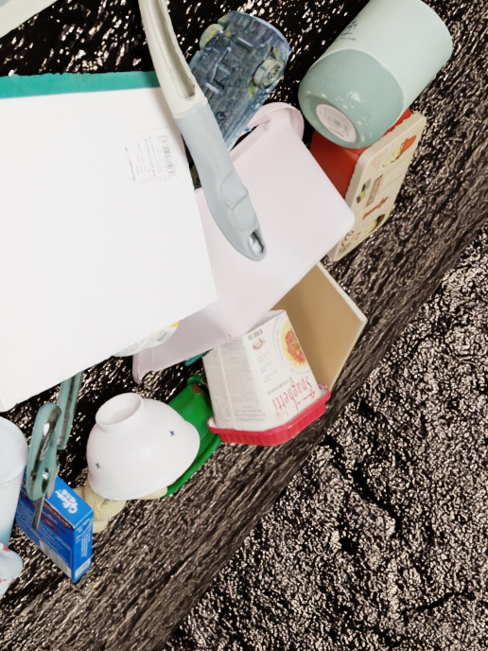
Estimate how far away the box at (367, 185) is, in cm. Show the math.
Endpoints: (420, 114), (328, 260)
Real size ≈ 16.8 cm
Apparent size = sqrt((420 - 328)^2 + (260 - 114)^2) = 173 px
Focal length ≈ 870 px
Depth = focal length * real size / apparent size = 870 * 16.8 / 173 = 84.5 cm
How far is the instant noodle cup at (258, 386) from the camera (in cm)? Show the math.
Endpoints: (208, 426), (311, 369)
Real size ≈ 13.1 cm
Apparent size = sqrt((311 - 208)^2 + (426 - 369)^2) = 118 px
Depth = focal length * real size / apparent size = 870 * 13.1 / 118 = 96.6 cm
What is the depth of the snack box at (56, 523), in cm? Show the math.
Endpoints: (20, 490), (91, 563)
Real size ≈ 9.4 cm
Apparent size = sqrt((91 - 20)^2 + (563 - 490)^2) = 102 px
Depth = focal length * real size / apparent size = 870 * 9.4 / 102 = 80.2 cm
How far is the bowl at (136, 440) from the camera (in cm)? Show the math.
Endpoints: (86, 446), (199, 446)
Real size ≈ 11.0 cm
Apparent size = 199 - 86 = 113 px
Depth = focal length * real size / apparent size = 870 * 11.0 / 113 = 84.7 cm
